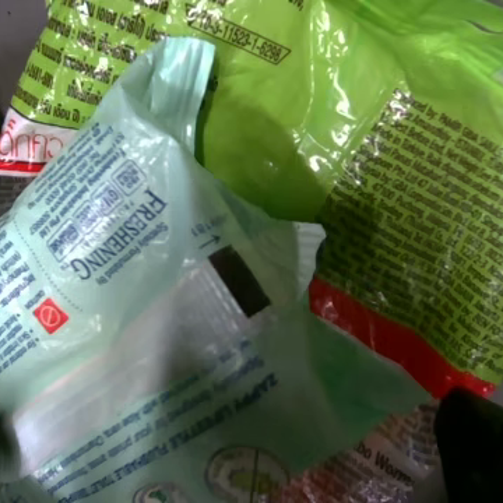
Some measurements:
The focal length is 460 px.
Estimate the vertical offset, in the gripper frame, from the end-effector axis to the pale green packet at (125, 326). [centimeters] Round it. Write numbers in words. three centimetres up
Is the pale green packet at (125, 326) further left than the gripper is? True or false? true
